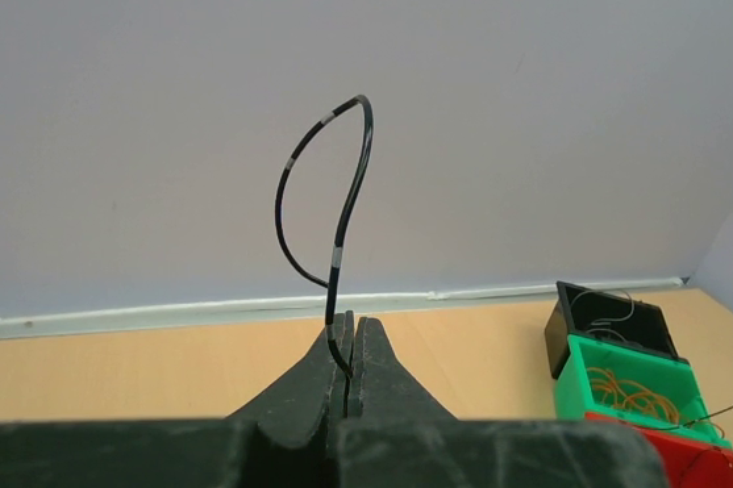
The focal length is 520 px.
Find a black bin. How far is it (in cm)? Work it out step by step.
Pixel: (644, 333)
Endpoints: (545, 331), (662, 314)
Size in pixels = √((662 − 545)² + (331 − 314)²) = 118 px
True size ≈ 15.9 cm
Distance = focal length × true size / size in pixels = 520 × 15.9 / 118 = 70.1 cm
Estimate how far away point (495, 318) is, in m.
0.722
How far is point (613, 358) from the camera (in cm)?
57.9
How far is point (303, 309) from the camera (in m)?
0.661
